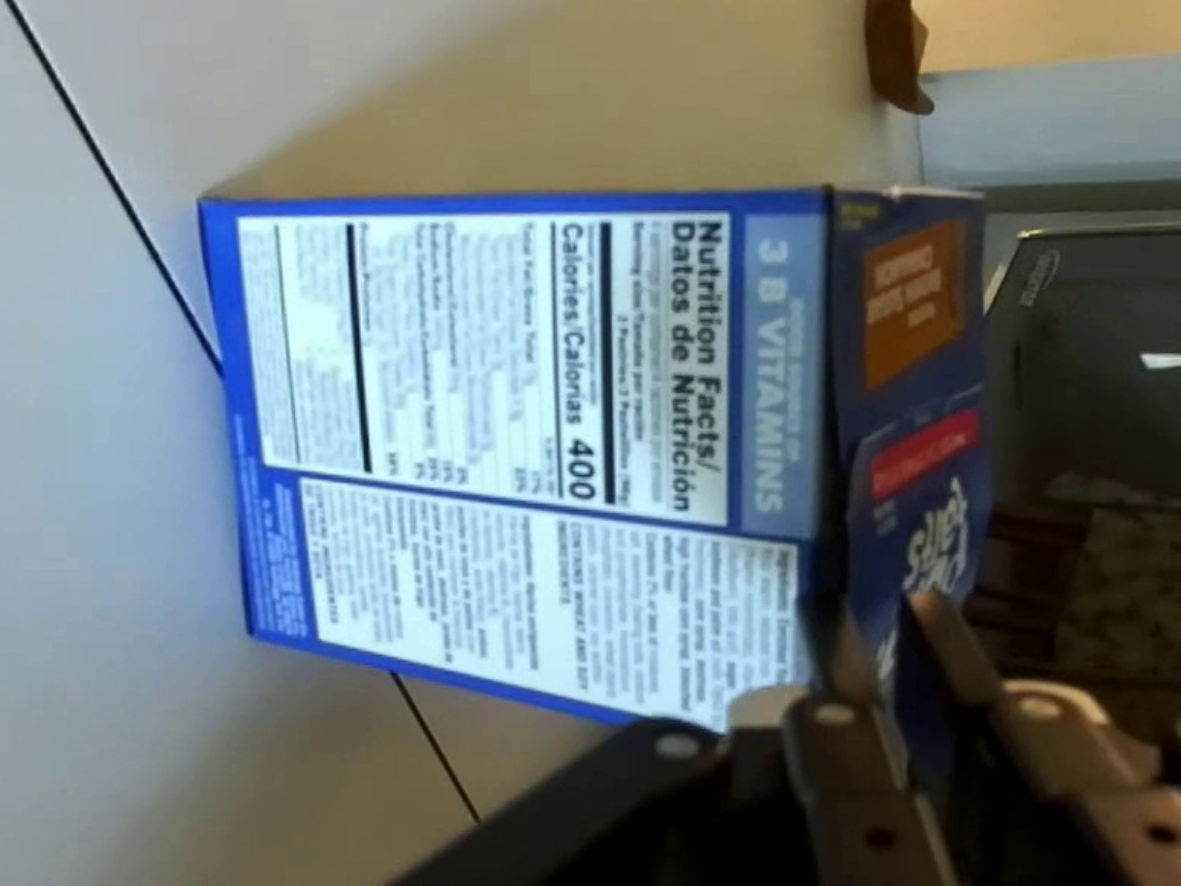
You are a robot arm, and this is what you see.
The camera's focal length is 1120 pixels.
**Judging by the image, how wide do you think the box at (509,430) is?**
9.2 centimetres

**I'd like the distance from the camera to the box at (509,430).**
19.7 centimetres

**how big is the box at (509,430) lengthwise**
15.5 centimetres

